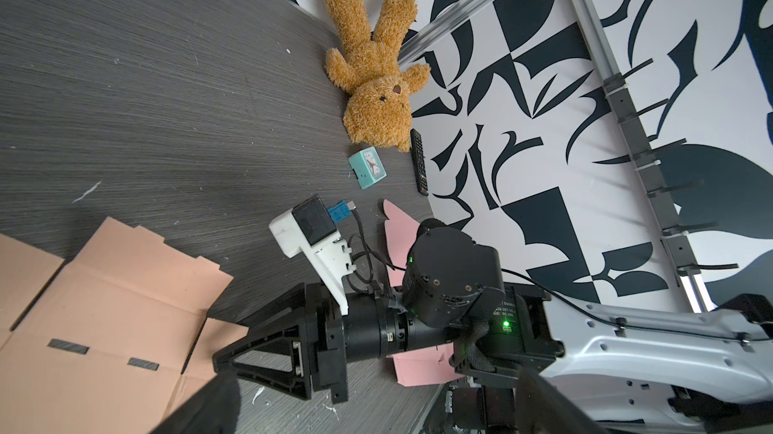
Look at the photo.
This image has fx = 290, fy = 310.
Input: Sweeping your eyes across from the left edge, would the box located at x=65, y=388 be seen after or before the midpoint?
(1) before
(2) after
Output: 1
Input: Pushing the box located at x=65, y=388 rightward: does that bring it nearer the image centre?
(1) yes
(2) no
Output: 1
